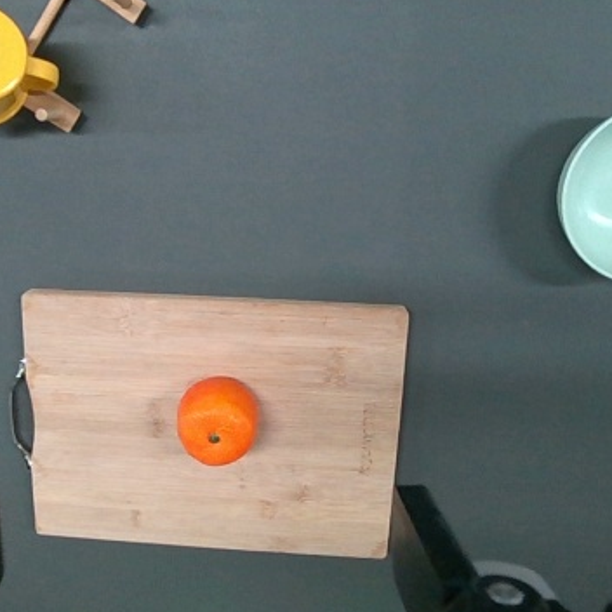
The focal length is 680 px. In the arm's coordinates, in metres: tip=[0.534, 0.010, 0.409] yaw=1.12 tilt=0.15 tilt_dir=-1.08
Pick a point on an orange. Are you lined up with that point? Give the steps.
Orange: at (219, 409)
Where the gripper would land: (272, 249)
Gap right in the image ≈ -0.041 m
Gap up in the image ≈ -0.120 m
Image right, in the arm's axes = (cos(yaw), sin(yaw)) = (cos(1.12), sin(1.12)) = (0.436, 0.900)
Image up, in the arm's axes = (-sin(yaw), cos(yaw)) = (-0.900, 0.436)
Move = gap right × image right + gap up × image up = -0.041 × (0.436, 0.900) + (-0.120) × (-0.900, 0.436) = (0.090, -0.089) m
Target = tip + move = (0.534, 0.010) + (0.090, -0.089) = (0.624, -0.079) m
Length of the move = √(0.090² + (-0.089)²) = 0.127 m
Lined up (within 0.02 m)? 0.127 ≥ 0.02, so no
